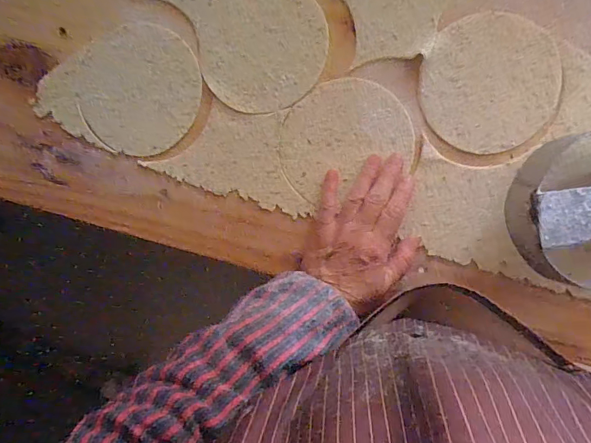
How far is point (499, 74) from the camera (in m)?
0.404
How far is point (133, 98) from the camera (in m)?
0.446
